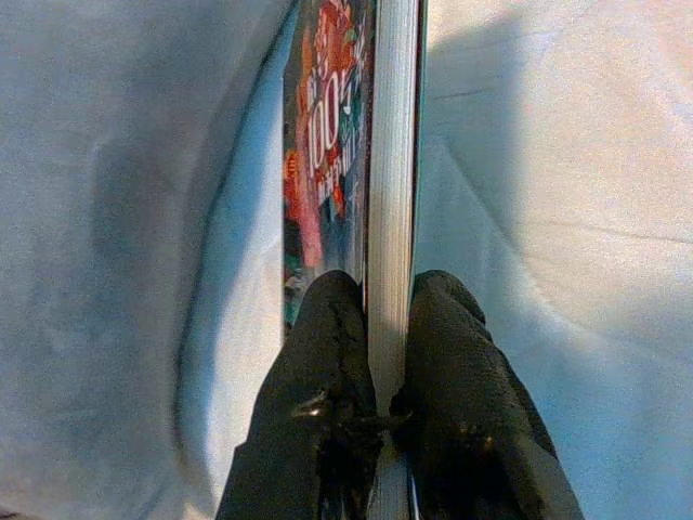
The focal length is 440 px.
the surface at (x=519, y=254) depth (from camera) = 6 inches
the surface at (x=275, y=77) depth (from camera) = 10 inches
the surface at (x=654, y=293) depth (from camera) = 5 inches
